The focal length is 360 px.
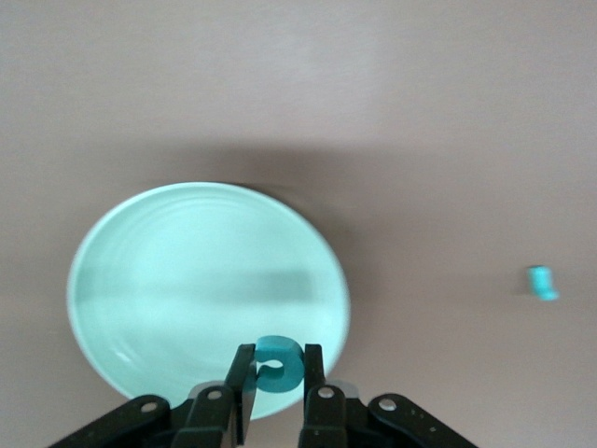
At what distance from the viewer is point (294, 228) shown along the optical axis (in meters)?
0.250

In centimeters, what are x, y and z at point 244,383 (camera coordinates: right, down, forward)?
(-2.1, 5.7, 13.2)

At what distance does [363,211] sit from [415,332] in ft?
0.381

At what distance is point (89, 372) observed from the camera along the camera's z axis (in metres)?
0.300

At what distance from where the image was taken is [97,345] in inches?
10.50

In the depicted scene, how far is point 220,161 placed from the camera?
251 mm

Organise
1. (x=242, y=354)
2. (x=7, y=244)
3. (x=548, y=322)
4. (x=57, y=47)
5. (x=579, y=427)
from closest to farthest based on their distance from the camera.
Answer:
(x=242, y=354), (x=57, y=47), (x=7, y=244), (x=548, y=322), (x=579, y=427)

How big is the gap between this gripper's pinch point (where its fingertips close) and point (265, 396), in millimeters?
148

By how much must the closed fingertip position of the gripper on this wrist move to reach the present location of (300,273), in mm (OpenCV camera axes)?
(10, -28, 106)

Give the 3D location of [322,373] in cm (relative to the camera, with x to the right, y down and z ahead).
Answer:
(0.8, 5.5, 13.6)

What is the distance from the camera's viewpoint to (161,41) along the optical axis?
0.227 meters

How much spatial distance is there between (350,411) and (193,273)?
7.24 inches

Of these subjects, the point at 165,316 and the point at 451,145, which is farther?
the point at 165,316

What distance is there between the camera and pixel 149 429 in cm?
10.3

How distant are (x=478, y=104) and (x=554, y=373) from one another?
0.822 ft

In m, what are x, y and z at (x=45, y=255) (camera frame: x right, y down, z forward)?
(-0.191, 0.020, 0.267)

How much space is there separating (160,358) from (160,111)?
19.0cm

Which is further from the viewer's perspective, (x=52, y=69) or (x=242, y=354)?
(x=52, y=69)

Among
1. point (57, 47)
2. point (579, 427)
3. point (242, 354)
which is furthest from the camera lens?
point (579, 427)

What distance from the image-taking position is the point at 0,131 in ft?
0.786

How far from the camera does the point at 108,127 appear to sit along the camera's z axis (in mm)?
241

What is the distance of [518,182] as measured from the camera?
264mm

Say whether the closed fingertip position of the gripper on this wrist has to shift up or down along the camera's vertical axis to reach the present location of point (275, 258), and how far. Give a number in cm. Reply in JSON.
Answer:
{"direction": "up", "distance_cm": 4.0}

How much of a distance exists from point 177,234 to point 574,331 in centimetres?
33.7

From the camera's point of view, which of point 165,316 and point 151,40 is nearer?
point 151,40

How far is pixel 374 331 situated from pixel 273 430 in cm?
13.4

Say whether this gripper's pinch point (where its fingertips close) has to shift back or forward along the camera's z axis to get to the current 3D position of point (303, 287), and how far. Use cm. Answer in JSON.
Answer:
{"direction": "forward", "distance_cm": 10.9}
